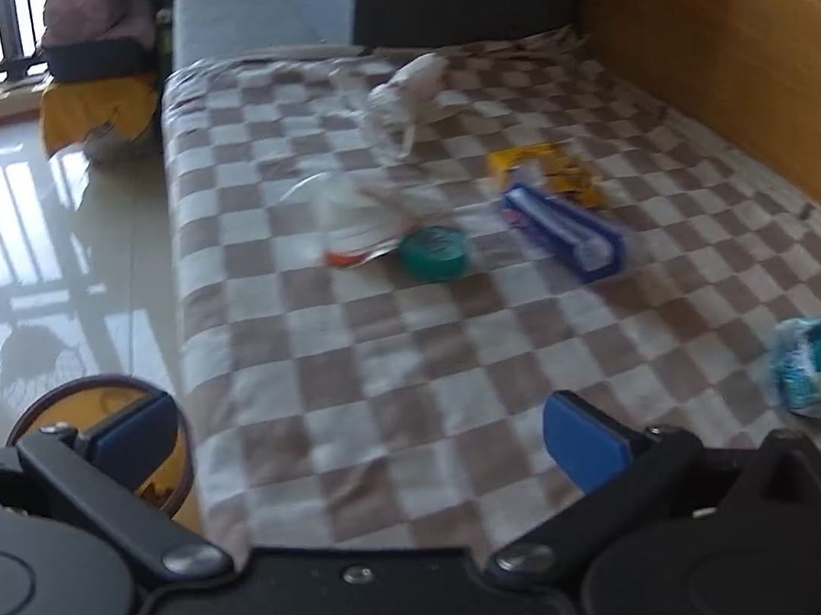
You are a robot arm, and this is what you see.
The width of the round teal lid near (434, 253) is 5 centimetres.
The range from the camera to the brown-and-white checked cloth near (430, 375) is 33 centimetres.
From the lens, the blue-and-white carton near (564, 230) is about 40 centimetres away.
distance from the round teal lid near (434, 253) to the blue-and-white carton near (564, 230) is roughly 10 centimetres
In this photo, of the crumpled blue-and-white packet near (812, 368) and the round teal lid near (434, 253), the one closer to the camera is the crumpled blue-and-white packet.
